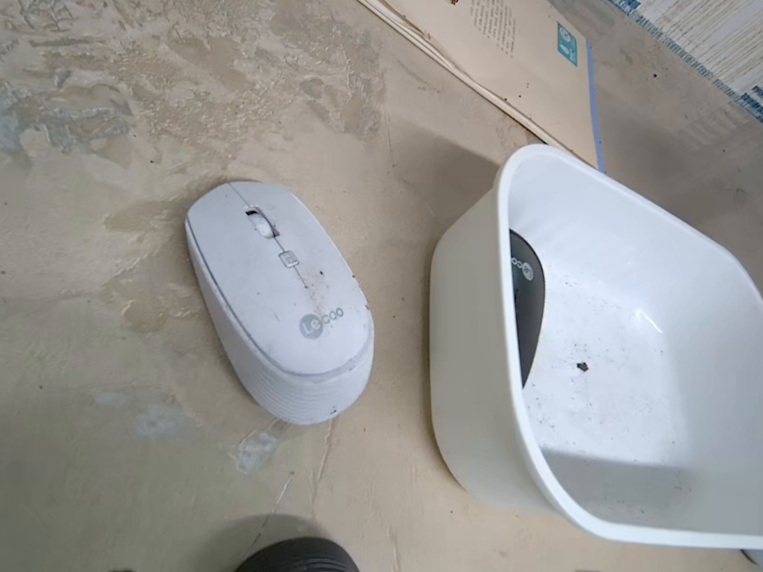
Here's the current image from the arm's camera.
breadth of the white mouse at pixel (280, 289):
0.06 m
object length the white mouse at pixel (280, 289):
0.10 m
camera range to the white mouse at pixel (280, 289):
0.17 m
